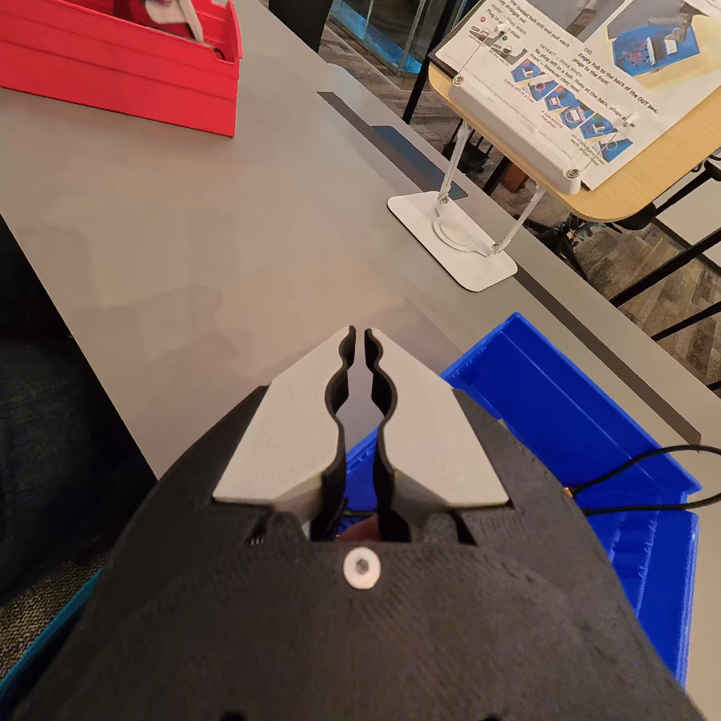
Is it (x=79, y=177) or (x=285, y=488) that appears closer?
(x=285, y=488)

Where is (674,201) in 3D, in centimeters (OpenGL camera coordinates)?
(160.4, 81.5, -154.6)

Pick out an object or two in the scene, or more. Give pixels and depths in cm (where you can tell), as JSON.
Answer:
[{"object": "white stand", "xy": [452, 242], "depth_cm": 51.0}, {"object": "thin black cable", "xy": [629, 463]}, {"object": "blue bin", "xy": [566, 409], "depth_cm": 30.3}, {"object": "red bin", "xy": [117, 78], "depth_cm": 36.9}, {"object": "grey table", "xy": [234, 234], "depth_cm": 37.2}]

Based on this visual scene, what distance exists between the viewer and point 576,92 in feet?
1.173

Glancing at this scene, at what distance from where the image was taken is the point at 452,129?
9.368 feet

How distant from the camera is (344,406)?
302mm

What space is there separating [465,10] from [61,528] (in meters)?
5.271

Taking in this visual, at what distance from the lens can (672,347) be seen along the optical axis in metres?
2.092

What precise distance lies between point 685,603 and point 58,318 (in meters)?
0.635

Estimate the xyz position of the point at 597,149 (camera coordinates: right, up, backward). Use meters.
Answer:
(0.272, 0.242, -0.347)

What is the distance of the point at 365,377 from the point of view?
32.9 cm

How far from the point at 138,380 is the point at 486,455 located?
0.282 m

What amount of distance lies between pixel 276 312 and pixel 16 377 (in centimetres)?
23.6

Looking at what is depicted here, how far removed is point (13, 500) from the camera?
23.8cm

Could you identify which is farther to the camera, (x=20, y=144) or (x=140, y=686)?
(x=20, y=144)

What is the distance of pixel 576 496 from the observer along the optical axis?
321 mm

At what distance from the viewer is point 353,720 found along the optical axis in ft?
0.119

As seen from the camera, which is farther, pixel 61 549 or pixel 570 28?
pixel 570 28
